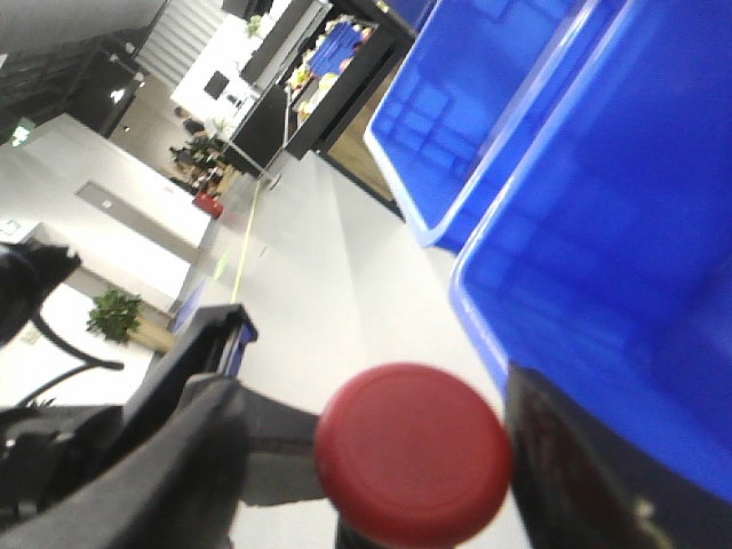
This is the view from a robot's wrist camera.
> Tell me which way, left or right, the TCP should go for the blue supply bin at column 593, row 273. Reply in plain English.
The side of the gripper that the blue supply bin at column 593, row 273 is on is the right.
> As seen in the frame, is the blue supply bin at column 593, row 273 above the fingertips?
Yes.
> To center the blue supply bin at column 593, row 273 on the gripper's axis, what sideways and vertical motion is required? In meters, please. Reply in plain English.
The sideways and vertical offset from the gripper's axis to the blue supply bin at column 593, row 273 is 0.146 m right and 0.067 m down.
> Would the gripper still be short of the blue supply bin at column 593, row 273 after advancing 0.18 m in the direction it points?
Yes.
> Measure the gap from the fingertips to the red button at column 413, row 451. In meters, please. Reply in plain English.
Straight-line range from the fingertips to the red button at column 413, row 451: 0.016 m.
